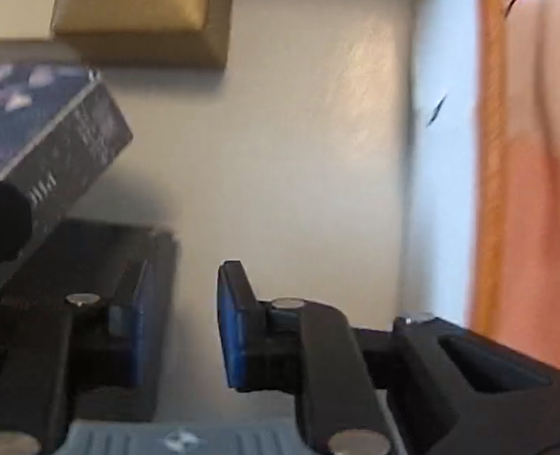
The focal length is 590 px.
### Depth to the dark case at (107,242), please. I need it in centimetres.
22.1 cm

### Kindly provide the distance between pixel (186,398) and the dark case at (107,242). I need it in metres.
0.068 m

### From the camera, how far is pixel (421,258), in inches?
7.3 in

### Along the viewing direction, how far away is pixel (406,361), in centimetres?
8.6 cm

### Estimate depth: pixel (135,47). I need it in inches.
8.1 in

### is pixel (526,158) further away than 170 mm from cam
Yep

